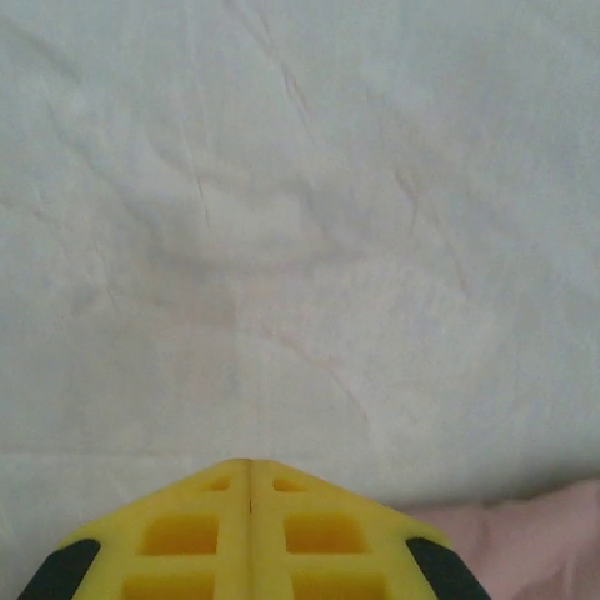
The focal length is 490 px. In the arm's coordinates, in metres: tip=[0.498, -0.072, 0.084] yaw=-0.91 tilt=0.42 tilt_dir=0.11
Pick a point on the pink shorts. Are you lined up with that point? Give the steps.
Pink shorts: pixel (561, 538)
Where the gripper would land: (205, 397)
Gap right in the image ≈ 0.130 m
Gap up in the image ≈ -0.063 m
Image right, in the arm's axes = (cos(yaw), sin(yaw)) = (cos(-0.91), sin(-0.91)) = (0.614, -0.790)
Image up, in the arm's axes = (-sin(yaw), cos(yaw)) = (0.790, 0.614)
Move = gap right * image right + gap up * image up = 0.130 * (0.614, -0.790) + (-0.063) * (0.790, 0.614) = (0.030, -0.141) m
Goal = tip + move = (0.498, -0.072) + (0.030, -0.141) = (0.528, -0.213) m
Distance to move = sqrt(0.030^2 + (-0.141)^2) = 0.144 m
Lined up (within 0.02 m)? 0.144 >= 0.02, so no
